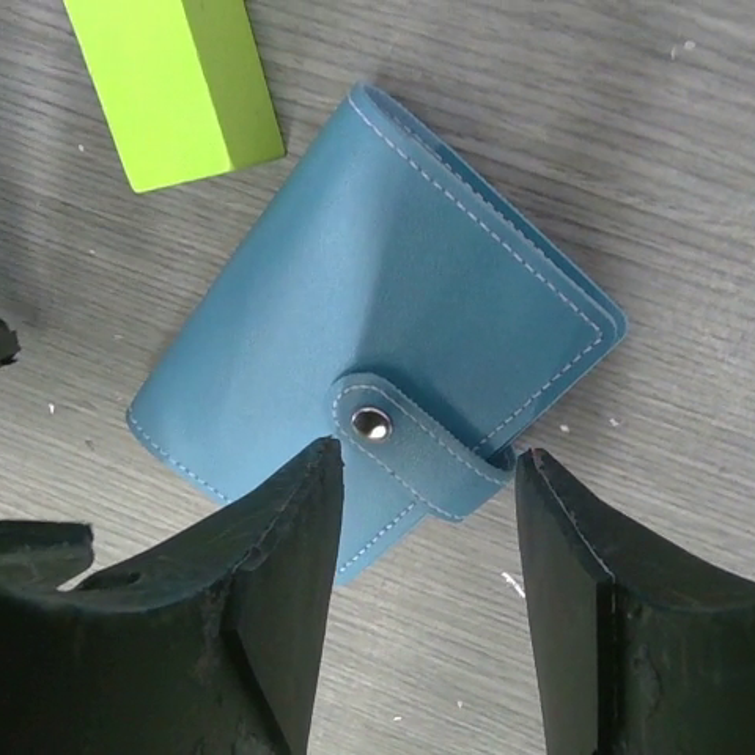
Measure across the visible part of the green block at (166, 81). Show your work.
Physical size ≈ 3.4 cm
Endpoints: (100, 100), (259, 55)
Size in pixels = √((259 − 100)² + (100 − 55)²) = 165 px
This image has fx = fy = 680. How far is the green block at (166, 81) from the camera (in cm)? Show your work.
Depth = focal length × physical size ÷ size in pixels = 680 × 3.4 ÷ 165 = 14.0 cm
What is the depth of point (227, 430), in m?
0.167
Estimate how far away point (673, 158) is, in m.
0.140
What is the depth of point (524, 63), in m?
0.139
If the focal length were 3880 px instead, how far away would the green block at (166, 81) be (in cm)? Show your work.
Depth = focal length × physical size ÷ size in pixels = 3880 × 3.4 ÷ 165 = 80.0 cm
